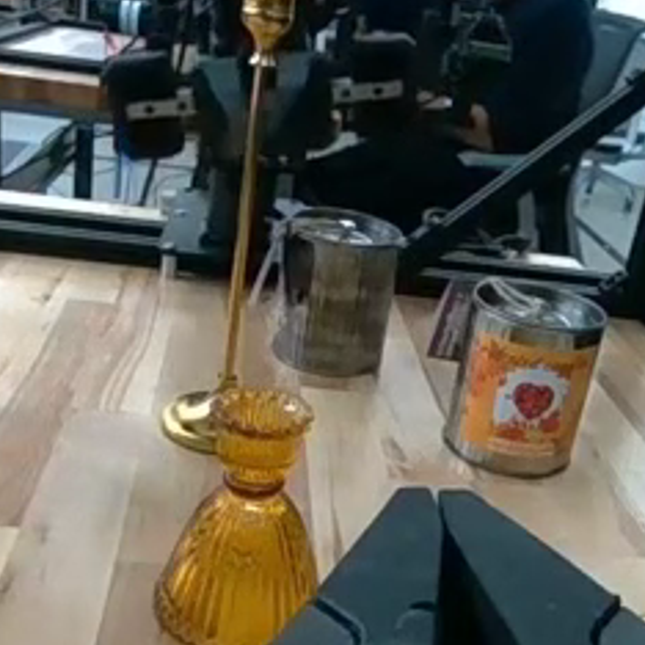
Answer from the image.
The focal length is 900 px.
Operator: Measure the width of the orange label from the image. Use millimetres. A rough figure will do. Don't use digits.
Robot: sixty-six millimetres
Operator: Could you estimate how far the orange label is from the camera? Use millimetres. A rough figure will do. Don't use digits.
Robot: four hundred eighty-eight millimetres
